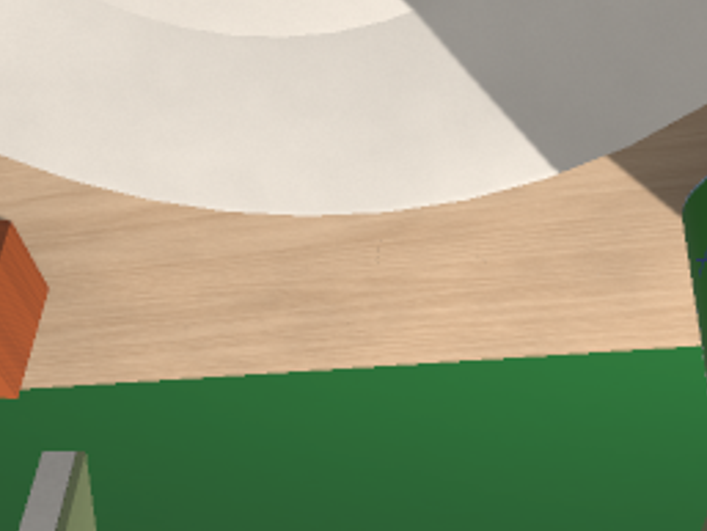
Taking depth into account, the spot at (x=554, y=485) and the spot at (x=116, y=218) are 237.7 cm apart.
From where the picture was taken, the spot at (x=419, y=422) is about 228.5 cm away.
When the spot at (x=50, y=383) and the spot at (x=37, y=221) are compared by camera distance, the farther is the spot at (x=50, y=383).
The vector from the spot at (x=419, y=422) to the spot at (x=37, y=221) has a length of 201.9 cm.
